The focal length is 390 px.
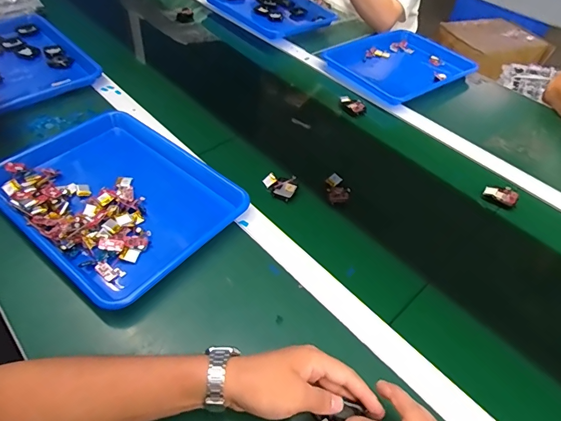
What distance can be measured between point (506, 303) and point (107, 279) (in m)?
1.120

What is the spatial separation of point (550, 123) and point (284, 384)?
0.856 m

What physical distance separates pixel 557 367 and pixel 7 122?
1.393 meters

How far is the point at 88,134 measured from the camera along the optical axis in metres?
0.646

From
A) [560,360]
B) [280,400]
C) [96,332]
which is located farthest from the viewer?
[560,360]

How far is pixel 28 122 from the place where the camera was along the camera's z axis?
0.678 meters

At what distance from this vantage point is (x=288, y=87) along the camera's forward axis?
118.2cm

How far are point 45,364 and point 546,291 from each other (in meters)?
1.197

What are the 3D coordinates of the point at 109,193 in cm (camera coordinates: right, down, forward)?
(-24.9, -2.5, 56.4)

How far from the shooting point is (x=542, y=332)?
3.560 feet

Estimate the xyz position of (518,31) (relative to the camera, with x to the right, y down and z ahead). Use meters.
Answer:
(1.275, -0.958, 2.079)

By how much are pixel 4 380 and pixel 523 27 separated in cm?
271.6

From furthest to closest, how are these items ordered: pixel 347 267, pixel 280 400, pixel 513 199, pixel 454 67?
pixel 454 67, pixel 513 199, pixel 347 267, pixel 280 400

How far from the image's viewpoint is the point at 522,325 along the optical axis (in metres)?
1.119

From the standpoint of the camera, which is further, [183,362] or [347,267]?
[347,267]

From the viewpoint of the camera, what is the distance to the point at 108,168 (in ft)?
2.196

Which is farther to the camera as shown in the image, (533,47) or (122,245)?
(533,47)

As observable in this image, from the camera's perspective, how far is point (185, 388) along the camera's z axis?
343mm

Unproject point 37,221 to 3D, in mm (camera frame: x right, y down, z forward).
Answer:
(-328, 14, 523)

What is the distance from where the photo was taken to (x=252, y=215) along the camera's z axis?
582 millimetres

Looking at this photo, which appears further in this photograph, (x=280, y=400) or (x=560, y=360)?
(x=560, y=360)

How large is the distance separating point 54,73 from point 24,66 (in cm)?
7.9

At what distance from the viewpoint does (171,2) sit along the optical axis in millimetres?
1159
